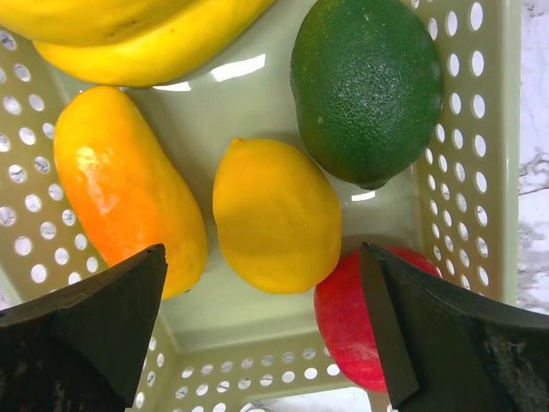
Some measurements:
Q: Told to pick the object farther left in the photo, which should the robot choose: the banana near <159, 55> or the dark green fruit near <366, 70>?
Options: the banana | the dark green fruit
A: the banana
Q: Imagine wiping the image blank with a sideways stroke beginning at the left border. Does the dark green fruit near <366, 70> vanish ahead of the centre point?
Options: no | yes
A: no
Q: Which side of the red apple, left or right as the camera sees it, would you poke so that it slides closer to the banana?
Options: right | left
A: right
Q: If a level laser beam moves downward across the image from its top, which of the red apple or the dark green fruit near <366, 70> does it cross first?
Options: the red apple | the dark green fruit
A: the dark green fruit
